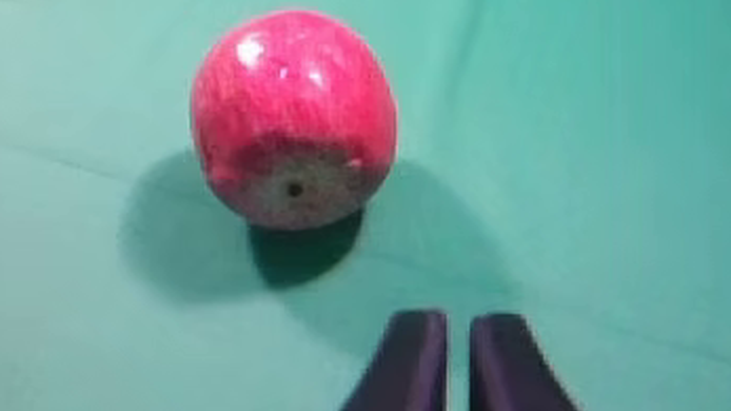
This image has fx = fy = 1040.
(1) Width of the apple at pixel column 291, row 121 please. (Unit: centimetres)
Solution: 7.4 cm
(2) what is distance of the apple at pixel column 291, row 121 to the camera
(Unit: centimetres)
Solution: 35.9 cm
